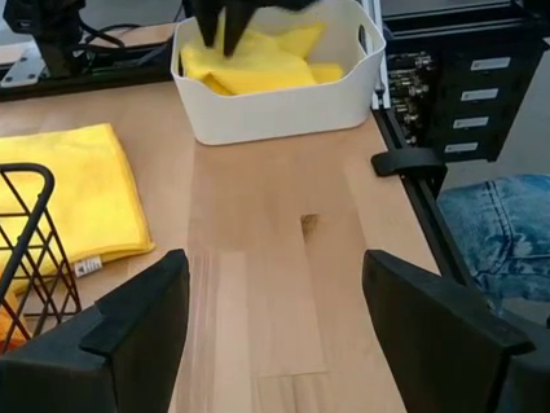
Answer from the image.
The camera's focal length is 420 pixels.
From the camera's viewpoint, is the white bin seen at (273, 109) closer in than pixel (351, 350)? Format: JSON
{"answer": false}
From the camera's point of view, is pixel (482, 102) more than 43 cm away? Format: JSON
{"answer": true}
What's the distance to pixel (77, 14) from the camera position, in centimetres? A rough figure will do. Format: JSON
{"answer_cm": 48}
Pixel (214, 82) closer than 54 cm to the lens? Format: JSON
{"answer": true}
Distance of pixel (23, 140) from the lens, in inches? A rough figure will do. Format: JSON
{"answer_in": 15}
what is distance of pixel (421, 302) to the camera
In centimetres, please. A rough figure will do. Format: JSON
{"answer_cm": 8}
